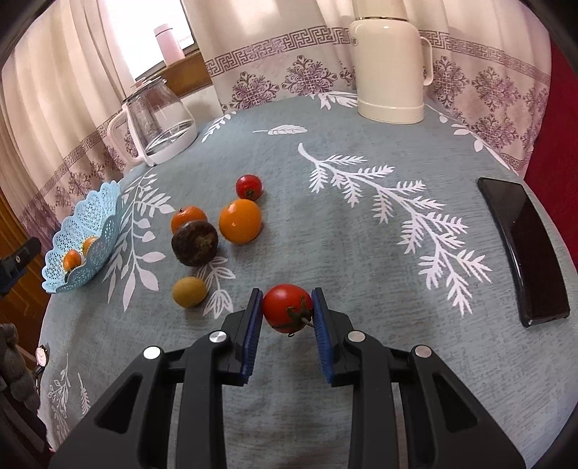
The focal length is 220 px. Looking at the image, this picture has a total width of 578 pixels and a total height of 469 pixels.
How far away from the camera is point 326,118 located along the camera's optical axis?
34.5cm

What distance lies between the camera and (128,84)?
0.439m

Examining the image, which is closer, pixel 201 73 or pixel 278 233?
pixel 278 233

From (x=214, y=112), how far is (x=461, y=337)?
734 mm

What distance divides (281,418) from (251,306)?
0.074 m

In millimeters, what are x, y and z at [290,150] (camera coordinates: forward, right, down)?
(286, 4, -118)

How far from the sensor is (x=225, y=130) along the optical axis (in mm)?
422

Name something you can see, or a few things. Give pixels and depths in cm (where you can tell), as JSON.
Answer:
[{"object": "blue lattice basket", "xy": [90, 231]}, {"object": "yellow-green fruit", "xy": [189, 291], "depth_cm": 15.7}, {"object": "glass kettle", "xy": [157, 123]}, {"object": "black phone", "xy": [526, 249]}, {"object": "small tomato", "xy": [248, 187], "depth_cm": 22.6}, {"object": "wristwatch", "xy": [42, 355]}]

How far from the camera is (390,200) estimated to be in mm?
190

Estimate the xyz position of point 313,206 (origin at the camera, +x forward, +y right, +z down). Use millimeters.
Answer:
(208, 25, -29)

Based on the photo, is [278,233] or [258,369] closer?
[258,369]

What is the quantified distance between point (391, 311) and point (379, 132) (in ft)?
0.866

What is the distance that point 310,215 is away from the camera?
0.658ft

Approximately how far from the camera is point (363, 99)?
1.011ft

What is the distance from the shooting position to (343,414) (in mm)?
92

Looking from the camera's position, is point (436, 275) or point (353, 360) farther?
point (436, 275)

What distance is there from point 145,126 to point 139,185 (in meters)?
0.147

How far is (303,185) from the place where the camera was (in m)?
0.232
